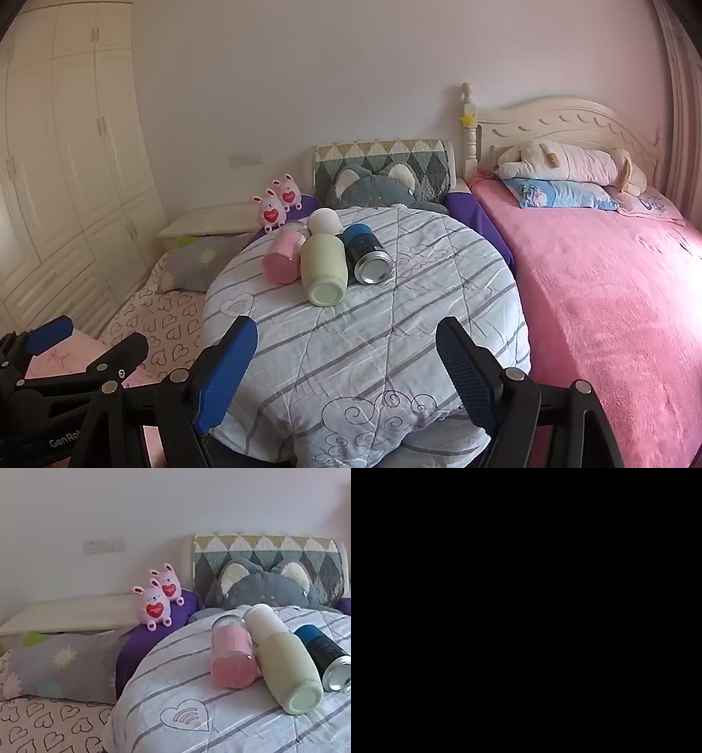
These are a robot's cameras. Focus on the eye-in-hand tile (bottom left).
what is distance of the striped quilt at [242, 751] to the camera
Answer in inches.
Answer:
~12.3 in.
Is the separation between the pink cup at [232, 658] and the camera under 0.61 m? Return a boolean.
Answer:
True
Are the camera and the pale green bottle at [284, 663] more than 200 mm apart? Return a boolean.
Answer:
True
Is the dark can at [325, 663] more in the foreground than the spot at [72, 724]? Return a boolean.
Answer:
True
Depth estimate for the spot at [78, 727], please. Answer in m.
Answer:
~0.982 m.
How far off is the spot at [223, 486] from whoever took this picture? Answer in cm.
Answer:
~137.2 cm.
